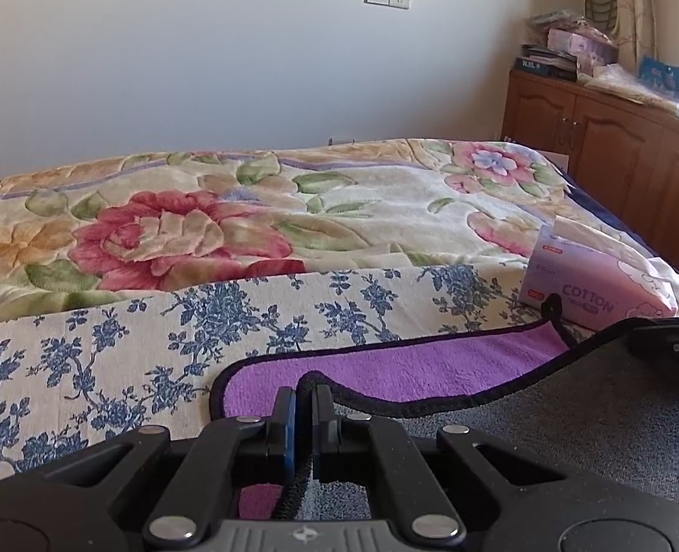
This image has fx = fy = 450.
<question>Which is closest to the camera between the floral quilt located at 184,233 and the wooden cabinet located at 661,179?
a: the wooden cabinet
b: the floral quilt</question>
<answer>b: the floral quilt</answer>
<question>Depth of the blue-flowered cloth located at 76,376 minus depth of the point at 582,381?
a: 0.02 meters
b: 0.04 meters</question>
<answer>b: 0.04 meters</answer>
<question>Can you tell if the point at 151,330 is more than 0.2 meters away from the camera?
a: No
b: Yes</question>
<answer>b: Yes</answer>
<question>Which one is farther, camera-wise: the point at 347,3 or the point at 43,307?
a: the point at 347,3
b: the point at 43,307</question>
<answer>a: the point at 347,3</answer>
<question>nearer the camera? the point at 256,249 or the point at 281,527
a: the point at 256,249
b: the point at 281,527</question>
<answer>b: the point at 281,527</answer>
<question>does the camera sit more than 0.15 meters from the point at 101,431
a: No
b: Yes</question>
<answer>b: Yes</answer>
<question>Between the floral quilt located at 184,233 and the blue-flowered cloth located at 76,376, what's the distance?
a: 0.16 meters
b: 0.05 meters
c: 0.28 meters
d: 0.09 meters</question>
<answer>c: 0.28 meters</answer>
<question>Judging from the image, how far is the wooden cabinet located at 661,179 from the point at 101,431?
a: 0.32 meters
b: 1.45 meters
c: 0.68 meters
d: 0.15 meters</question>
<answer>b: 1.45 meters</answer>
